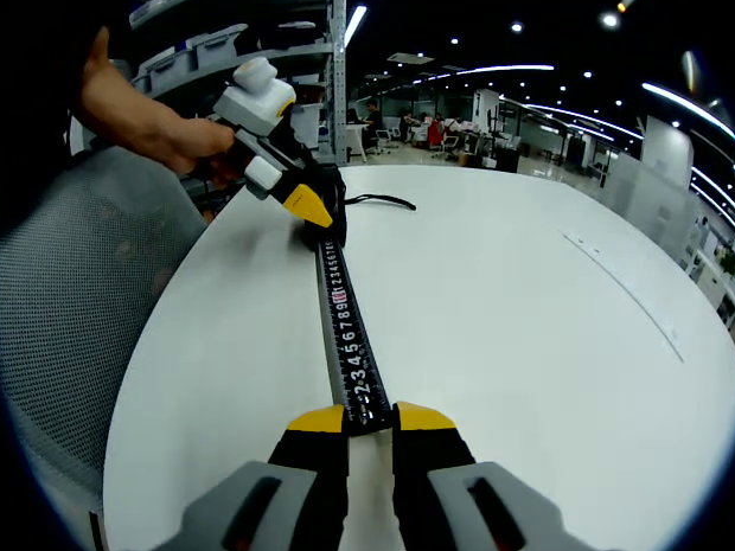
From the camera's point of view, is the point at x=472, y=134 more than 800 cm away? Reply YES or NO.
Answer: NO
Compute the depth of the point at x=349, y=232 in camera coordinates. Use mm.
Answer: Somewhere near 307 mm.
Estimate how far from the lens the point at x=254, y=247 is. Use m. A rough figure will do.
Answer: It's 0.29 m away.
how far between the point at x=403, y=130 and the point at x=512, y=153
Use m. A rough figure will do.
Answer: I get 2.52 m.
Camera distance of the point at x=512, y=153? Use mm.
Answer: The point at x=512, y=153 sits about 3744 mm away.
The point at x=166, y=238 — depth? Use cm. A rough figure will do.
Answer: Maybe 27 cm.
